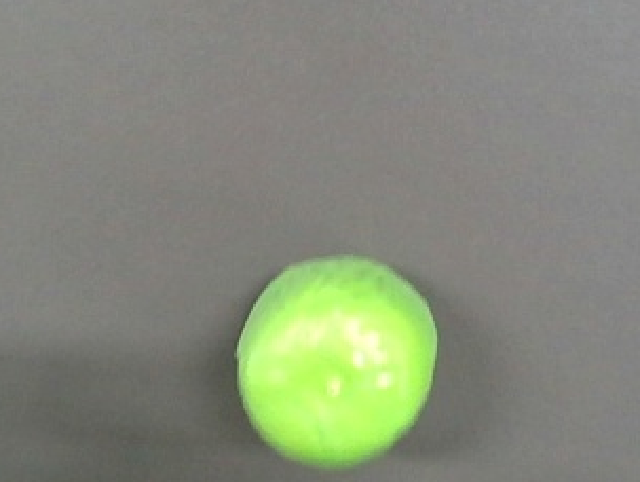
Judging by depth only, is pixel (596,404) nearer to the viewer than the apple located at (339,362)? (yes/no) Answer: No.
